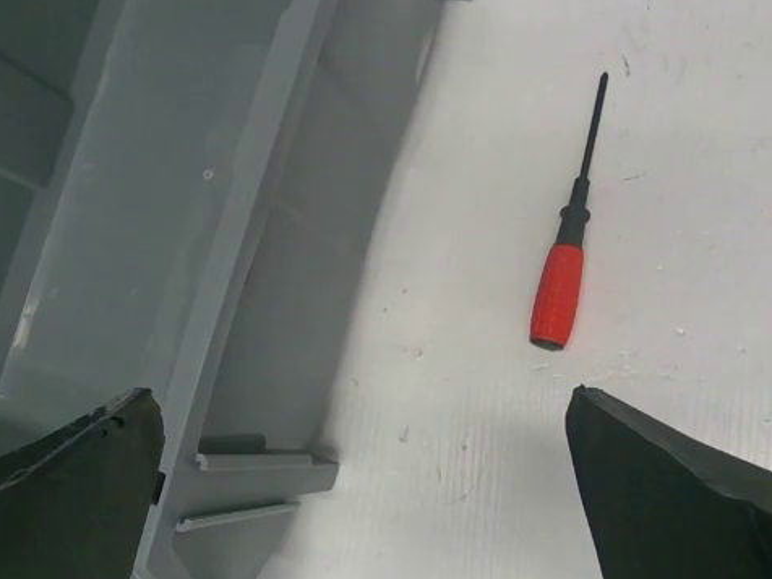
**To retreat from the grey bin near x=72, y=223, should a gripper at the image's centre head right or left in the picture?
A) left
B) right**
B)

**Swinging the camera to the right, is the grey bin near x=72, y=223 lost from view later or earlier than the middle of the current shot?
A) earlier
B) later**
A)

